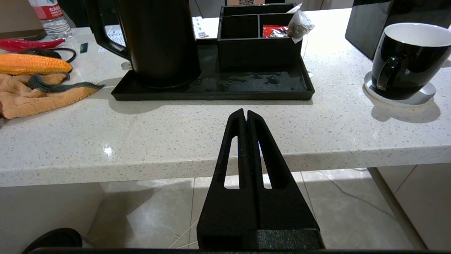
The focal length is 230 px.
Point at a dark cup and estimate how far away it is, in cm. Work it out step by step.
Pixel: (405, 60)
Edge pixels: (411, 23), (411, 88)
Apparent size = 88 - 23 = 65 px
Real size ≈ 10.8 cm
Depth = focal length · real size / apparent size = 230 · 10.8 / 65 = 38.2 cm
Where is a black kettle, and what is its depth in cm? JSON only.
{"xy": [158, 39], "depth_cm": 43.8}
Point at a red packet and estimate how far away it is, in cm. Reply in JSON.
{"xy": [276, 31], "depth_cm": 54.8}
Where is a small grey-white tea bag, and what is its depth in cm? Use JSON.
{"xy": [299, 24], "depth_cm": 46.6}
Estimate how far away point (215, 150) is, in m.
0.36
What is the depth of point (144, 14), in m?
0.41
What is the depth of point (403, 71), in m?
0.37
